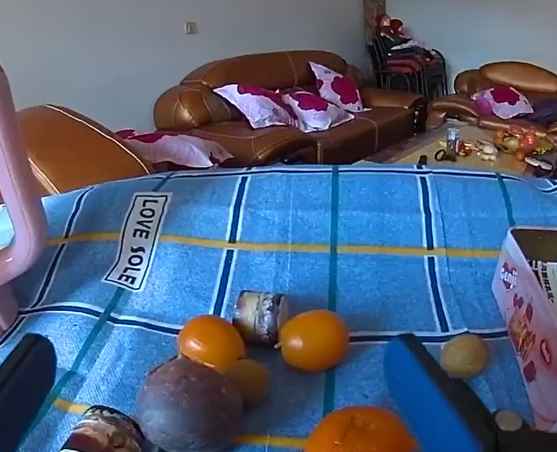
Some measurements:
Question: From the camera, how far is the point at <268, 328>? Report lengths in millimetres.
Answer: 228 mm.

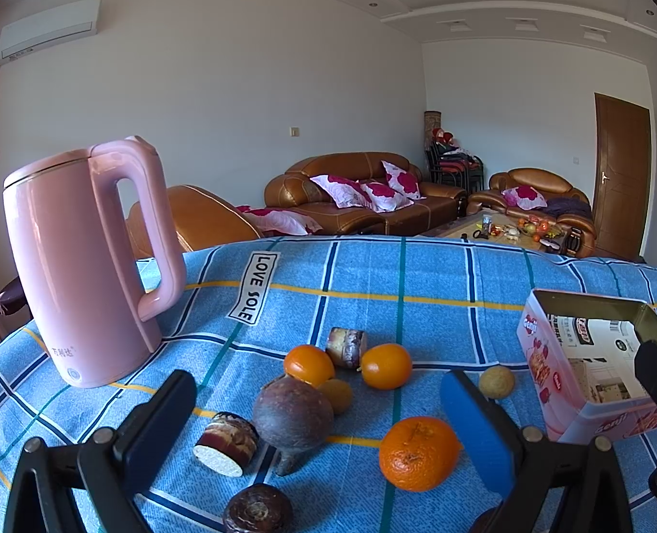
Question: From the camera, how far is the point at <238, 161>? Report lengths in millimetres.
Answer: 2238 mm.

